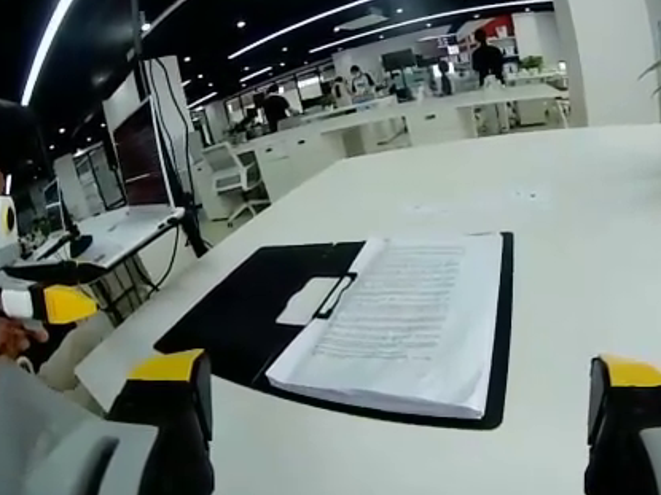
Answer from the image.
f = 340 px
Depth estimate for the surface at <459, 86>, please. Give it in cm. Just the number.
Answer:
366.1
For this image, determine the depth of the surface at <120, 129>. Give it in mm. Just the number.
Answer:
719
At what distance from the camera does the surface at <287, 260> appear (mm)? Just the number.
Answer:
611
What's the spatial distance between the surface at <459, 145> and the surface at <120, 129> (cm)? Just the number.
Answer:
103.1
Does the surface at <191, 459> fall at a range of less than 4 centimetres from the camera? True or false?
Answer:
False.
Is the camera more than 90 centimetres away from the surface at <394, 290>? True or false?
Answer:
False.
